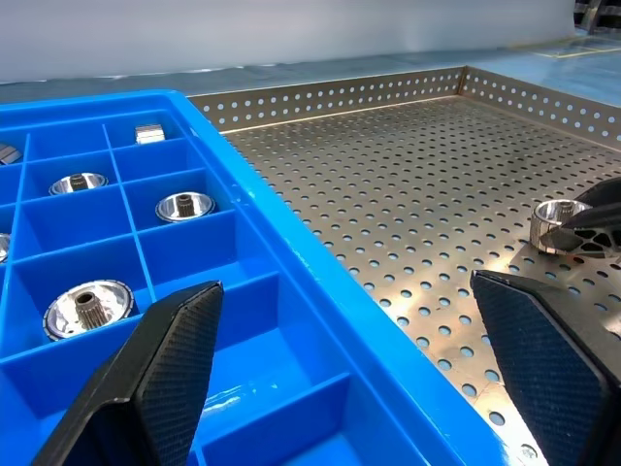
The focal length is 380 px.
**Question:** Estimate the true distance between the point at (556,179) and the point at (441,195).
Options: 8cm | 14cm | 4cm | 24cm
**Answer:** 14cm

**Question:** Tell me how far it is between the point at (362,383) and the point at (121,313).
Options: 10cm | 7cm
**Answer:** 10cm

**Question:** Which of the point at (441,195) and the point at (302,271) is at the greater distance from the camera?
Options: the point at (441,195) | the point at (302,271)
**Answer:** the point at (441,195)

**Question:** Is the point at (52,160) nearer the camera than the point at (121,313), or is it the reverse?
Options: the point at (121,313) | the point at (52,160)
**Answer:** the point at (121,313)

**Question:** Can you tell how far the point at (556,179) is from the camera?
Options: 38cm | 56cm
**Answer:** 38cm

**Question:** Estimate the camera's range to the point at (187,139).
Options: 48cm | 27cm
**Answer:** 27cm

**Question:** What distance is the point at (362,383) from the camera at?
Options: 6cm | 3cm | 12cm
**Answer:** 12cm

